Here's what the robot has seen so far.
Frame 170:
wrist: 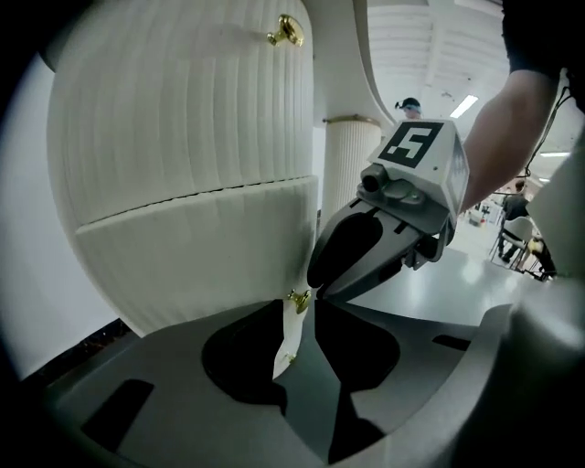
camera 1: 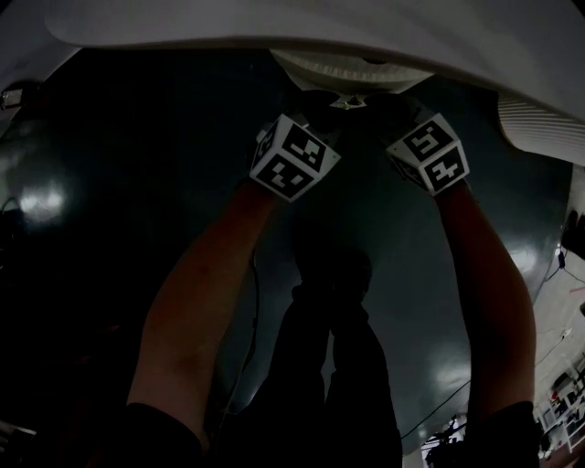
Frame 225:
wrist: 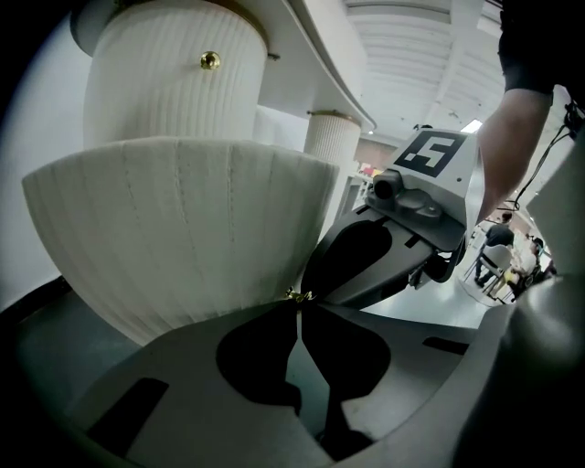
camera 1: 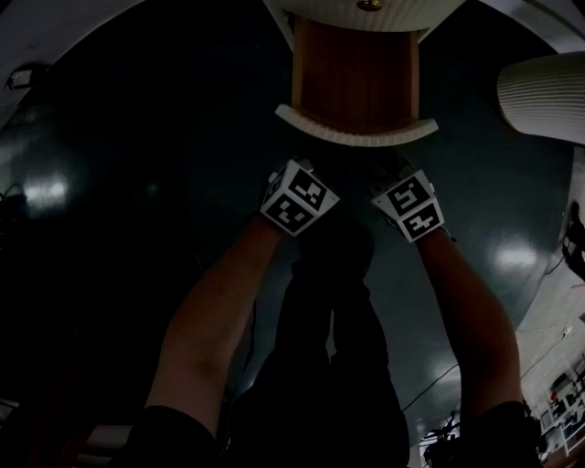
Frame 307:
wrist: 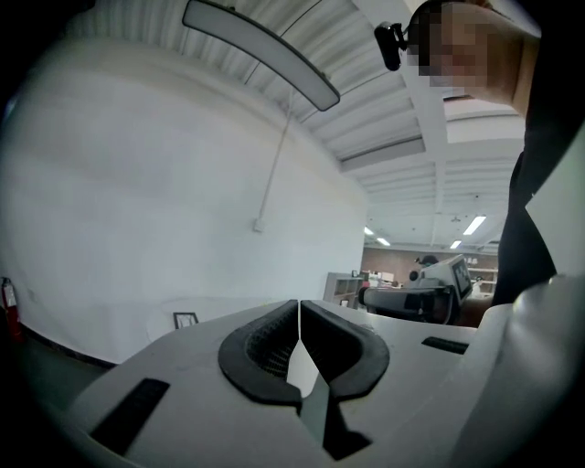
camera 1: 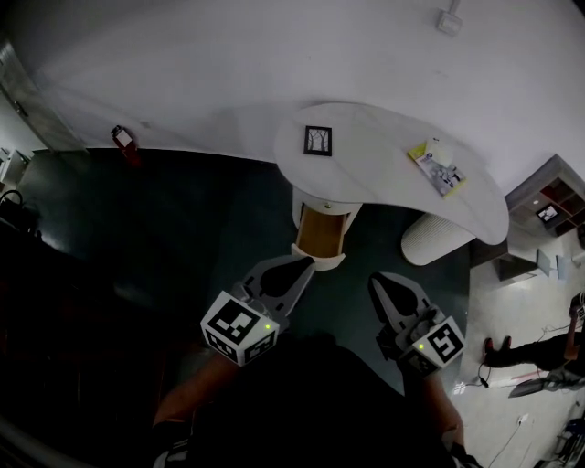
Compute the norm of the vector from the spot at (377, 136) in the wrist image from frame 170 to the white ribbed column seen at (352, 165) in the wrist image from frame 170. 224 mm
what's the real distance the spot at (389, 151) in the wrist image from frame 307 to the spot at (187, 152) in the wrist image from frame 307 1959 mm
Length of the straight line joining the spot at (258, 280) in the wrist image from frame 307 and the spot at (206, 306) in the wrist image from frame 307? 444 mm
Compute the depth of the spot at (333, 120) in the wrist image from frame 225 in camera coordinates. 563 mm
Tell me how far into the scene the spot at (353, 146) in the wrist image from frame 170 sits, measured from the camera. 578 mm
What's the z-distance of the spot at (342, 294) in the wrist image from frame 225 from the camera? 89 mm
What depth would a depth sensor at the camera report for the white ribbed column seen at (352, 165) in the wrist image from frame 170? 625 mm
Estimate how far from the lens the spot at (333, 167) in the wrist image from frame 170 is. 673 mm
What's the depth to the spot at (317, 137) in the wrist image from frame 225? 636 mm
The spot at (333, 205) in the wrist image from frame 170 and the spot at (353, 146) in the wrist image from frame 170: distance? 330 mm
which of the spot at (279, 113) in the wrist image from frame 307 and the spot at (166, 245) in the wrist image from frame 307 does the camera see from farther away the spot at (279, 113) in the wrist image from frame 307
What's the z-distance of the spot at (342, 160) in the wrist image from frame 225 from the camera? 703 mm
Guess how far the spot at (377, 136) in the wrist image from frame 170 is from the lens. 562 mm
